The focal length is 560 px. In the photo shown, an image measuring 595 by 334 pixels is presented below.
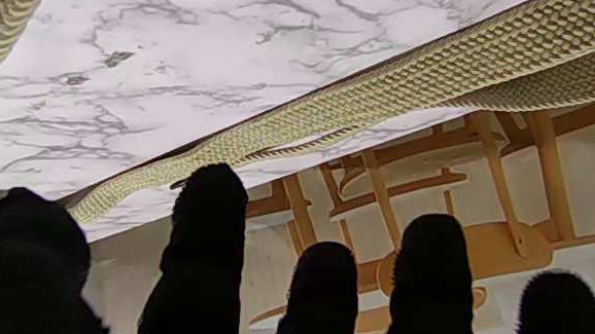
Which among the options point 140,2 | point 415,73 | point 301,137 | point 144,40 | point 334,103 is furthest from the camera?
point 301,137

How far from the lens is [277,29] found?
242 millimetres

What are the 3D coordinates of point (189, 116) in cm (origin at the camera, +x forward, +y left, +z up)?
(31.6, 6.1, 2.8)

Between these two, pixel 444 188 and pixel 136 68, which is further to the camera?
pixel 444 188

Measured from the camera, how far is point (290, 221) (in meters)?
0.659

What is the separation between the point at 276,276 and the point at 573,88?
404mm

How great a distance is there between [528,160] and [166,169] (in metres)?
0.400

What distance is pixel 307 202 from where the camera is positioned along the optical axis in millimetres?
654

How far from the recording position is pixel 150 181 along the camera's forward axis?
0.398 meters

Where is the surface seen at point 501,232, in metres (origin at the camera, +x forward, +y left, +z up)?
(0.589, -0.212, -0.069)

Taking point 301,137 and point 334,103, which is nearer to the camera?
point 334,103

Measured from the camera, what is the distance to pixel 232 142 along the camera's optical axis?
359 mm

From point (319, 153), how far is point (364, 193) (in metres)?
0.188

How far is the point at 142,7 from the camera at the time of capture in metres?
0.203

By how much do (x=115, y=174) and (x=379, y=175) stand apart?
1.069 ft

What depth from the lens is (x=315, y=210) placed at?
0.651 metres

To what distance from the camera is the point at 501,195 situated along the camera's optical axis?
600 mm

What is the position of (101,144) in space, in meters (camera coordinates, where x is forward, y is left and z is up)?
(0.328, 0.115, 0.013)

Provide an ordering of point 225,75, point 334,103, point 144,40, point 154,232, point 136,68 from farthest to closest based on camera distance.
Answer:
point 154,232 > point 334,103 > point 225,75 > point 136,68 > point 144,40

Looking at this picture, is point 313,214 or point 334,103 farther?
point 313,214

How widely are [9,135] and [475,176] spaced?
47.0cm

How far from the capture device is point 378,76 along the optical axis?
0.303m

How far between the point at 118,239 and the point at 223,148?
41.9 cm
